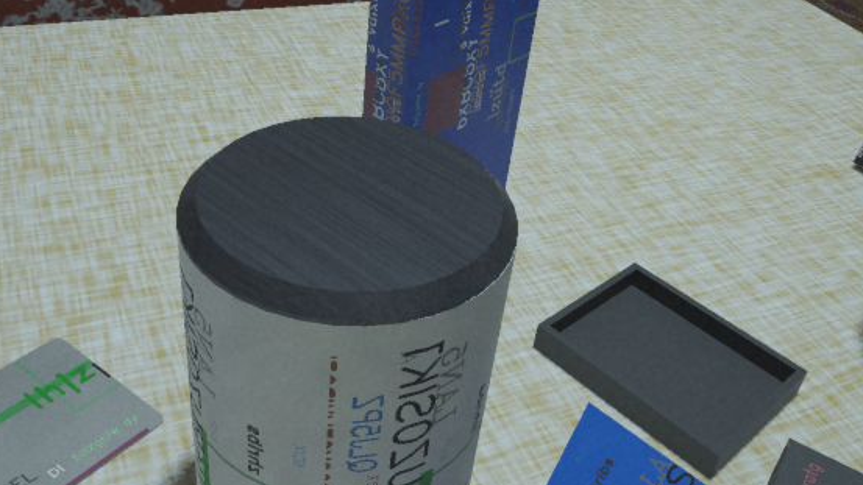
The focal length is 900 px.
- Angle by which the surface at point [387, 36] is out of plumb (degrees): 0
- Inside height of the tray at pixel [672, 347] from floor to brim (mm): 8
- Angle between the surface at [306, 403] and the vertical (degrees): 0
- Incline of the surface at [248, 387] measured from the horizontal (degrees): 90
